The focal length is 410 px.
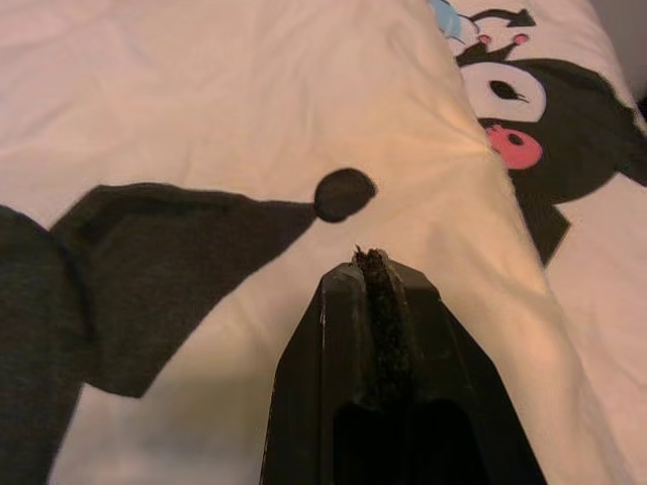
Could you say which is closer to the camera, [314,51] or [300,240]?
[300,240]

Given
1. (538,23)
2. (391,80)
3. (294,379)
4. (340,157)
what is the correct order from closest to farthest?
(294,379) → (340,157) → (391,80) → (538,23)

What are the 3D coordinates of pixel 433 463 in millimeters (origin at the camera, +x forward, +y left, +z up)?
(61, -17, -33)

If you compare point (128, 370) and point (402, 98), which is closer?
point (128, 370)

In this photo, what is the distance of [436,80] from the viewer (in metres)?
0.166

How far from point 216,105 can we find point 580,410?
14.8 cm

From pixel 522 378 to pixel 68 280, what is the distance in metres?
0.121

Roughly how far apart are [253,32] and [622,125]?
9.48 inches

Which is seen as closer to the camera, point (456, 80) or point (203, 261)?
point (203, 261)

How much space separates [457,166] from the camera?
0.140 m

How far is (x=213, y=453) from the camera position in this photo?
0.318 ft

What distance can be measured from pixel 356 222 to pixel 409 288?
0.050 meters

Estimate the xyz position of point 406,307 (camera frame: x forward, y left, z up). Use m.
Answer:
(0.074, -0.015, -0.012)

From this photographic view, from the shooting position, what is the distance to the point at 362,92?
158 mm

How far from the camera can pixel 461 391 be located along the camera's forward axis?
0.202 ft

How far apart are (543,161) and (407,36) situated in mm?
127

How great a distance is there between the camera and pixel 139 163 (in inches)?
5.58

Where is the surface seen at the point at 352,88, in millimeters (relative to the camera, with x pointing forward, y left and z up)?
(159, -12, 58)

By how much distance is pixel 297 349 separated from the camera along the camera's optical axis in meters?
0.076

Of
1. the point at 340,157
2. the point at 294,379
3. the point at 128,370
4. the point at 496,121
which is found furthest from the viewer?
the point at 496,121

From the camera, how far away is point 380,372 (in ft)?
0.215

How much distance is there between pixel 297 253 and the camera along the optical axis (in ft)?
0.402

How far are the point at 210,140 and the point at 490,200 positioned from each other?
9.7cm
